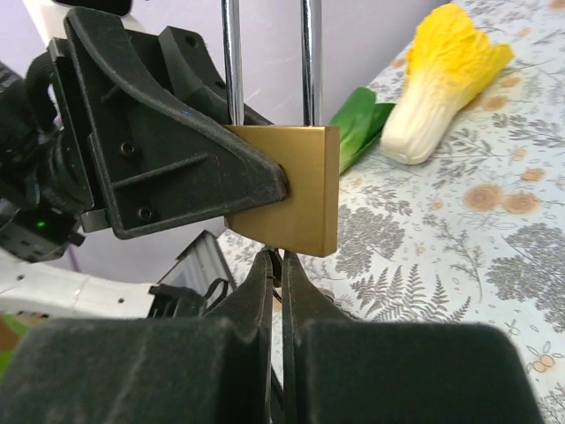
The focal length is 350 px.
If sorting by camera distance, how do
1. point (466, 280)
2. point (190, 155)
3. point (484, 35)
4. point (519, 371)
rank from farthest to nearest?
point (484, 35)
point (466, 280)
point (190, 155)
point (519, 371)

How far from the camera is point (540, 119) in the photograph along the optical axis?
41.6cm

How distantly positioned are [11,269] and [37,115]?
1.013 ft

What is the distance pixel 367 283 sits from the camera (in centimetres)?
43.9

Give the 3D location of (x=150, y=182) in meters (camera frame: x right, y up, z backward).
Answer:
(-0.058, 0.015, -0.153)

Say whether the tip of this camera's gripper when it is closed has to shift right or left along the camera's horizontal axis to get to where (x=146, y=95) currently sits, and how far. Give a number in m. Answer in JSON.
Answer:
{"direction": "left", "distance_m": 0.053}

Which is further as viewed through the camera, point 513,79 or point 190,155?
point 513,79

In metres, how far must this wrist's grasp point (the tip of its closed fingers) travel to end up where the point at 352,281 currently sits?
0.33

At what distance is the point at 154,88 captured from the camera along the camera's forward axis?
0.14 m

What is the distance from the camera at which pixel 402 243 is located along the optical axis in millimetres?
440

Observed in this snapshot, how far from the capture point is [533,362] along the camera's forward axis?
0.29m

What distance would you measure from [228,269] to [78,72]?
52.6 cm

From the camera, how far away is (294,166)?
0.393 feet

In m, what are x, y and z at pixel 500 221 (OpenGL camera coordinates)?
(0.238, -0.006, -0.377)

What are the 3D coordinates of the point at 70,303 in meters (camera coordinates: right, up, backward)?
(-0.255, -0.105, -0.412)

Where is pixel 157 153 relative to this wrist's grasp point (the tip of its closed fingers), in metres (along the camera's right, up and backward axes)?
(-0.053, 0.046, 0.000)

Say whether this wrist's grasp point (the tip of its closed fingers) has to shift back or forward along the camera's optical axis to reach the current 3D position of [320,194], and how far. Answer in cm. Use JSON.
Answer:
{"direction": "back", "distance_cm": 3.3}

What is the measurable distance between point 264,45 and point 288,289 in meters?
0.64

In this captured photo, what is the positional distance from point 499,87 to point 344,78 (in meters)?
0.32

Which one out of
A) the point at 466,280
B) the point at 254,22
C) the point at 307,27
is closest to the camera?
the point at 307,27

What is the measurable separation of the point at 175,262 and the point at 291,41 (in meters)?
0.53

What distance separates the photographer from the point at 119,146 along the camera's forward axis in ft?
0.50

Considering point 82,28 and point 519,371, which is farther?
point 82,28

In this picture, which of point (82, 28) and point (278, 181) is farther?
point (82, 28)

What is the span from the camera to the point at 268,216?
131 millimetres

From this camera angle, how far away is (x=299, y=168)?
0.12 m

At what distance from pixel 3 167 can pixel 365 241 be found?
399mm
